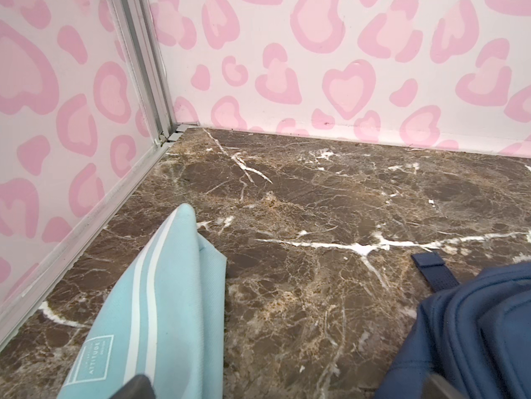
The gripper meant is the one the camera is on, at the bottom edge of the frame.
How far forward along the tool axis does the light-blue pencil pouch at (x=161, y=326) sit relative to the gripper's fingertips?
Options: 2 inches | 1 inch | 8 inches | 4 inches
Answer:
2 inches
